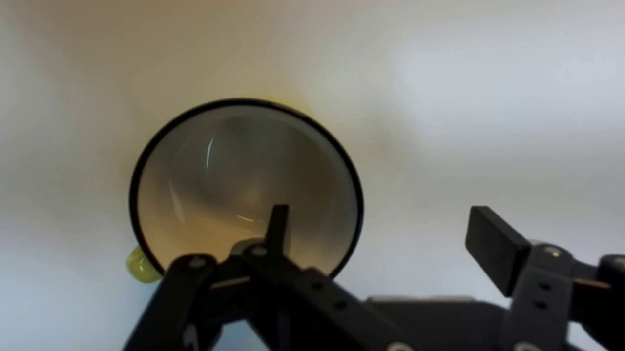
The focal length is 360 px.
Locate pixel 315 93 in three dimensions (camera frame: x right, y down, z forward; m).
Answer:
(0.001, -0.052, 0.222)

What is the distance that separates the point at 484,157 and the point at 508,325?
0.601 feet

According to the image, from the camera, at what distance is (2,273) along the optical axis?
0.251m

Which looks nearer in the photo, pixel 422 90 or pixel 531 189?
pixel 422 90

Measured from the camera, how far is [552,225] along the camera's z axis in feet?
0.840

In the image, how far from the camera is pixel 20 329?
26.5cm

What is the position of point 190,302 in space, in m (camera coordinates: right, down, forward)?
(-0.032, 0.032, 0.093)

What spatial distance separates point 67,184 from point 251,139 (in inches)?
4.98

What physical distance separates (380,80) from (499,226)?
0.391ft

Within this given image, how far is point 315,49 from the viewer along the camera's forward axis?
215 mm

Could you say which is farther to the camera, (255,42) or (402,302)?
(255,42)

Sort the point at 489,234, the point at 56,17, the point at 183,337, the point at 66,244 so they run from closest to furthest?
the point at 183,337 < the point at 489,234 < the point at 56,17 < the point at 66,244

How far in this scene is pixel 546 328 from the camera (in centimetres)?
7.6

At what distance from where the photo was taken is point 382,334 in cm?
7.4

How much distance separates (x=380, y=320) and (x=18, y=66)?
248mm

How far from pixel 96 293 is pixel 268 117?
18.2 centimetres

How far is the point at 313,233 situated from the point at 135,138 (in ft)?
0.418

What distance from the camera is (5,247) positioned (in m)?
0.245

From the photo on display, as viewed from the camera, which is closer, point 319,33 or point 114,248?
point 319,33

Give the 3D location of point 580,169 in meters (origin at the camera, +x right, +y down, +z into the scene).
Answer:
(0.181, -0.006, 0.244)

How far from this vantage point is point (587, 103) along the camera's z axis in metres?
0.231

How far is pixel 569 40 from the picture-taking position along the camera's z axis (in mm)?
219

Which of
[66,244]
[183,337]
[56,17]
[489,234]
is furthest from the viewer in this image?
[66,244]
